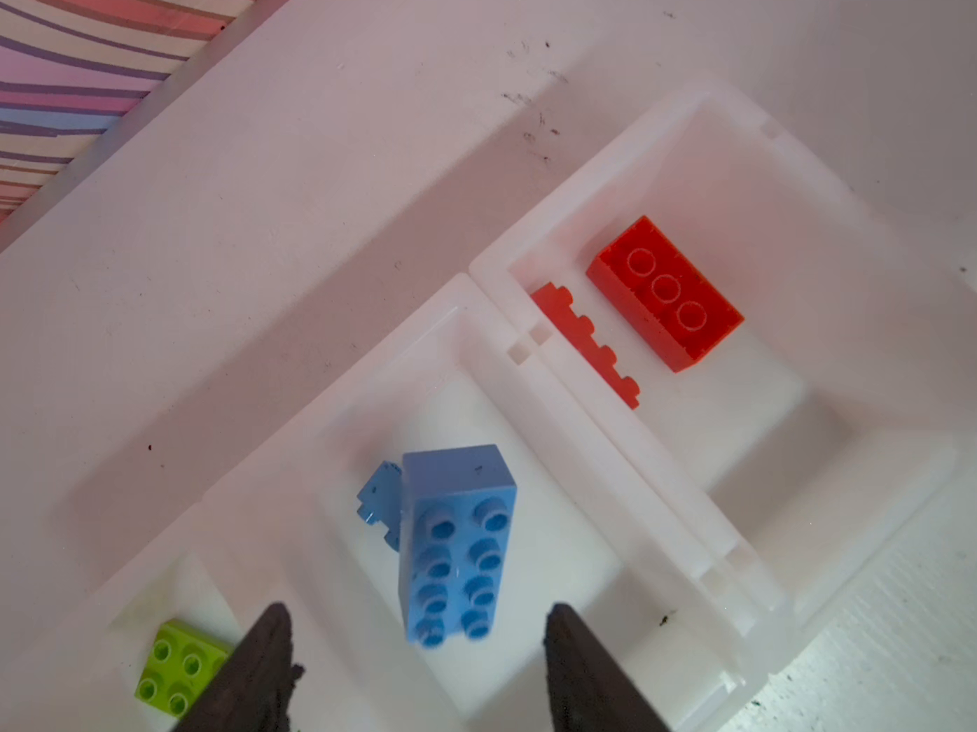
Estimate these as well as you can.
Prompt: A point further along the ray from the green brick at pixel (188, 657) past the blue lego at pixel (459, 488) lies on which side of the blue lego at pixel (459, 488), right or left?
Response: Right

Prompt: Working leftmost-first in the camera view, which should be grasped before the other, the green brick at pixel (188, 657) or the blue lego at pixel (459, 488)?
Response: The green brick

Prompt: If a horizontal line swept up the image from its bottom edge, which would it touch first, the blue lego at pixel (459, 488) or the green brick at pixel (188, 657)?
Response: The green brick

